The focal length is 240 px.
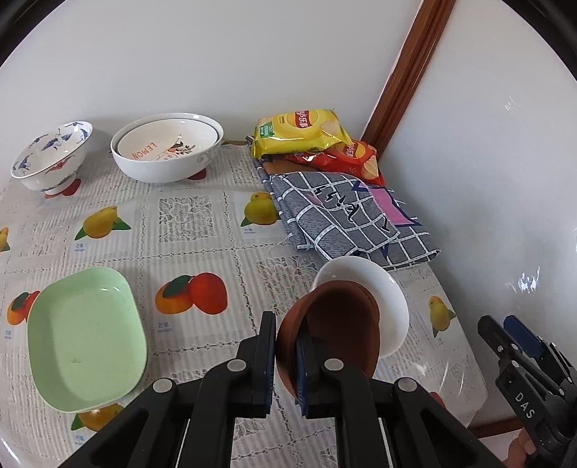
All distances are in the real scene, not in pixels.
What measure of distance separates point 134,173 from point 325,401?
1.189ft

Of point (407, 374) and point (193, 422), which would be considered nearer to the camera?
point (193, 422)

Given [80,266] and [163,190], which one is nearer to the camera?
[80,266]

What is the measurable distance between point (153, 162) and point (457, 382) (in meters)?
0.558

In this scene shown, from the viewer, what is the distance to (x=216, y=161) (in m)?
0.428

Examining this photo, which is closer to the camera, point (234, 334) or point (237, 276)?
point (234, 334)

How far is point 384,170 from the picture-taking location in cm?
64.3

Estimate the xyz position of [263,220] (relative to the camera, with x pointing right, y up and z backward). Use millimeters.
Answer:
(-37, 21, -357)

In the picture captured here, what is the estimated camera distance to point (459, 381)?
0.824ft

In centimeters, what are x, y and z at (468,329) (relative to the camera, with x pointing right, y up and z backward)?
(43.0, -21.1, -41.3)

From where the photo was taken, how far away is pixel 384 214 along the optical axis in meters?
0.396

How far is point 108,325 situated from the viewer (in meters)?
0.178

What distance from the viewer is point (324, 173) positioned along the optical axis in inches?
15.95

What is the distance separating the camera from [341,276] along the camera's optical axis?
272mm

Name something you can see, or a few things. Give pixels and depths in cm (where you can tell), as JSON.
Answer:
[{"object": "large white bowl", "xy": [162, 163], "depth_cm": 28.6}, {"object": "green dish", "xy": [85, 338], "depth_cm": 15.9}, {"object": "lemon-print bowl", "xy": [166, 144], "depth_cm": 40.0}, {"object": "fruit-print tablecloth", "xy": [186, 237], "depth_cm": 29.5}, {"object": "blue-patterned bowl", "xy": [50, 159]}, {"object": "brown bowl", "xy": [337, 330], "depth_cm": 12.8}]

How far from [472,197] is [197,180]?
22.03 inches

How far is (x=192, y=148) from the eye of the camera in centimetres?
41.0

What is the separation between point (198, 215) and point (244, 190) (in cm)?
9.8
